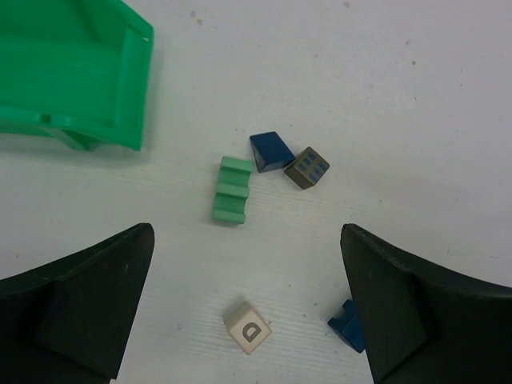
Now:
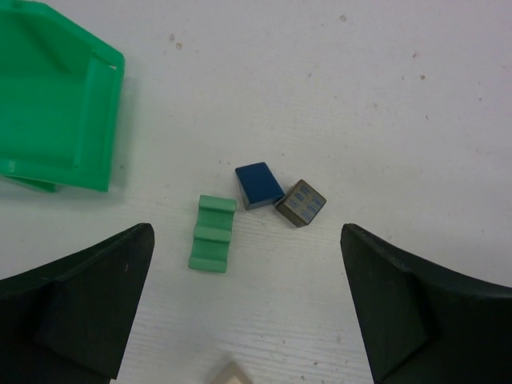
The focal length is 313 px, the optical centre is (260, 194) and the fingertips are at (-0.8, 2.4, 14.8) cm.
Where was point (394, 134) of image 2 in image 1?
[387, 112]
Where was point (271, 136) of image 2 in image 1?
[281, 109]
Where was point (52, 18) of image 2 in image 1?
out of view
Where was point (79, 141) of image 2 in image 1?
[119, 103]
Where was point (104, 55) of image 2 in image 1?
[138, 27]
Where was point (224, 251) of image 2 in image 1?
[242, 206]
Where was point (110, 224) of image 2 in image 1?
[139, 181]
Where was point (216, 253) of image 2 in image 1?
[235, 207]
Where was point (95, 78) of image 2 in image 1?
[130, 48]
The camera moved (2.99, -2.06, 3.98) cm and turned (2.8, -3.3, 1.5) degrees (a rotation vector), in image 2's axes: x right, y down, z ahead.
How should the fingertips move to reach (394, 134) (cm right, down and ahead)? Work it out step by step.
In image 1: (387, 112)
Lens distortion: small
With the camera's turn undone = (387, 112) rotated by (-2.8, 3.3, -1.5) degrees = (405, 123)
Disparity in x = 405 − 394 = 11 px
Pixels from centre = 405 − 260 = 145 px
Depth = (focal length × move right − pixels from centre × move ahead) ÷ disparity = (313 × 2.99 − 145 × 3.98) ÷ 11 = (935.87 − 577.1) ÷ 11 = 358.77 ÷ 11 = 32.6 cm
Right of the camera ≈ 14.0 cm
Down from the camera ≈ -6.4 cm
Offset = (right, down, depth) − fingertips = (14.0, -6.4, 32.6) − (-0.8, 2.4, 14.8) = (14.8, -8.8, 17.8) cm
If I closed now, would that point be between the fingertips? no
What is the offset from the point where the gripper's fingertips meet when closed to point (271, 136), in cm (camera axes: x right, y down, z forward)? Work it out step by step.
In image 1: (281, 109)
Lens distortion: small
With the camera's turn undone = (281, 109) rotated by (-2.8, 3.3, -1.5) degrees = (297, 124)
Disparity in x = 297 − 271 = 26 px
Pixels from centre = 297 − 260 = 37 px
Depth = (focal length × move right − pixels from centre × move ahead) ÷ disparity = (313 × 2.99 − 37 × 3.98) ÷ 26 = (935.87 − 147.26) ÷ 26 = 788.61 ÷ 26 = 30.3 cm
Right of the camera = (x − centre x) × depth ÷ focal length = (271 − 260) × 30.3 ÷ 313 = 1.1 cm
Down from the camera = (y − centre y) × depth ÷ focal length = (136 − 194) × 30.3 ÷ 313 = -5.6 cm
Offset = (right, down, depth) − fingertips = (1.1, -5.6, 30.3) − (-0.8, 2.4, 14.8) = (1.9, -8.0, 15.5) cm
If I closed now, would that point be between the fingertips? no
